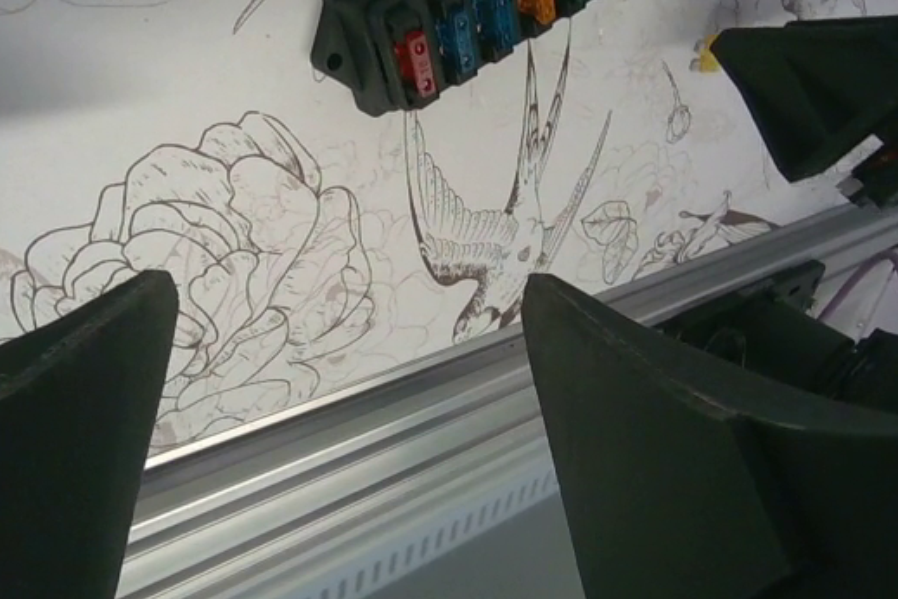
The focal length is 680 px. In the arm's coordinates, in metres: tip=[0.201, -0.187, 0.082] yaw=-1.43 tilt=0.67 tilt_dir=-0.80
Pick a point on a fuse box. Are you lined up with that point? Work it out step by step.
Fuse box: at (429, 2)
Going straight down, the gripper lands at: (198, 158)
Offset right in the picture: about 0.064 m
Offset up in the picture: about 0.044 m
Picture right, in the arm's axes = (cos(yaw), sin(yaw)) = (cos(-1.43), sin(-1.43)) = (0.140, -0.990)
Picture up, in the arm's axes = (-sin(yaw), cos(yaw)) = (0.990, 0.140)
Move = offset right * picture right + offset up * picture up = 0.064 * (0.140, -0.990) + 0.044 * (0.990, 0.140) = (0.053, -0.057) m
Goal = tip + move = (0.201, -0.187) + (0.053, -0.057) = (0.254, -0.244) m
Distance to move = sqrt(0.053^2 + (-0.057)^2) = 0.078 m
Lined up (within 0.02 m)? 0.078 >= 0.02, so no
